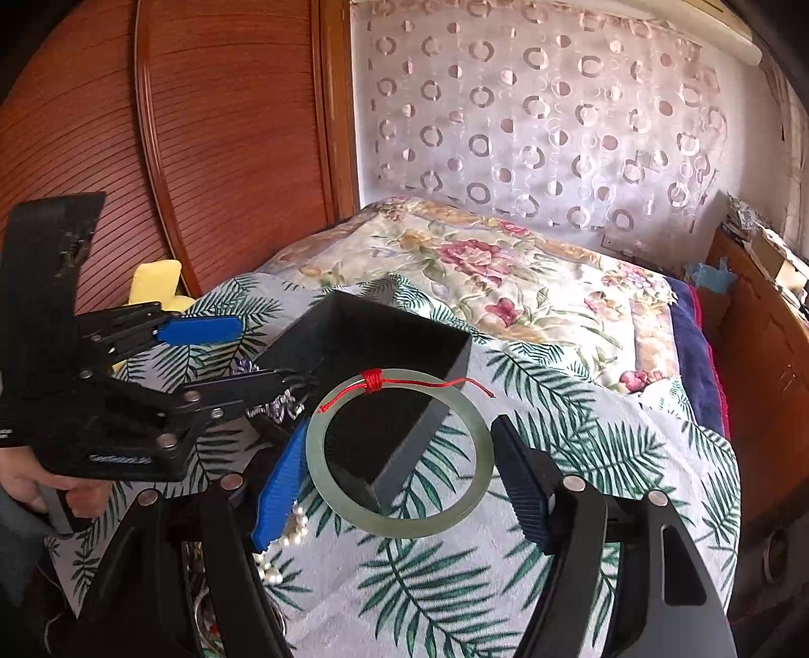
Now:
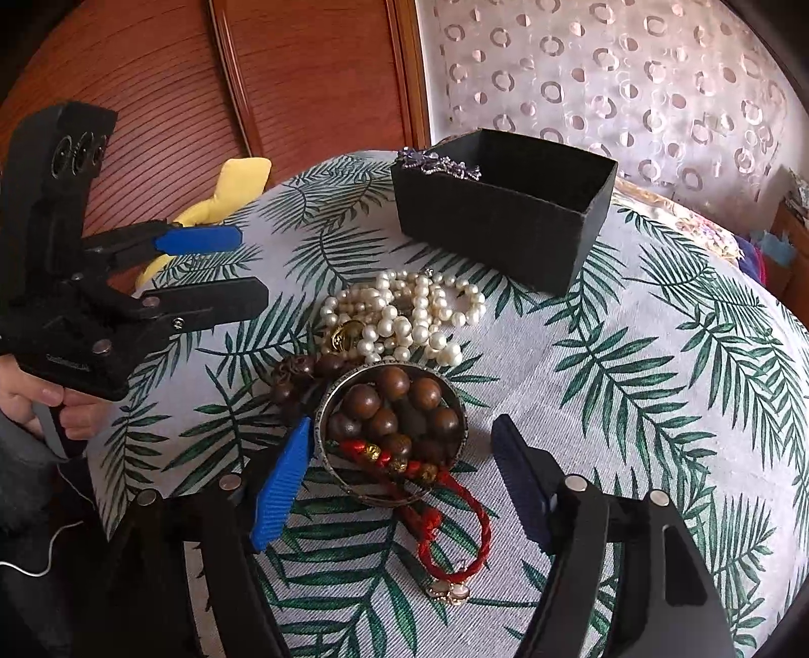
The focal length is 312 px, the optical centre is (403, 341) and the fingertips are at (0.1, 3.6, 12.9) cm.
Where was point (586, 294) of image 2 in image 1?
[407, 506]
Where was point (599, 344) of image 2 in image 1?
[407, 562]
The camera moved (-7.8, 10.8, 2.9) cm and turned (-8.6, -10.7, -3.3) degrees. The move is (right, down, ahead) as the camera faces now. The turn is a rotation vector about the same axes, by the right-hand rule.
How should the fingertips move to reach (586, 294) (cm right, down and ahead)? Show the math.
Same point in image 1: (407, 506)
Lens distortion: too large to triangulate
Estimated depth: about 16.4 cm
Right of the camera: about 11.1 cm
Down from the camera: about -2.9 cm
From the fingertips = (right, down, depth) - fingertips = (11.1, -2.9, 16.4) - (0.1, 3.6, 12.9) = (11.0, -6.5, 3.5) cm
Is that point where the fingertips would close? no
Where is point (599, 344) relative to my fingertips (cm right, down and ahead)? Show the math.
Same point in image 1: (407, 562)
Lens distortion: too large to triangulate
Estimated depth: about 14.2 cm
Right of the camera: about 10.5 cm
Down from the camera: about 0.2 cm
From the fingertips = (right, down, depth) - fingertips = (10.5, 0.2, 14.2) - (0.1, 3.6, 12.9) = (10.4, -3.4, 1.3) cm
Is that point where the fingertips would close? no
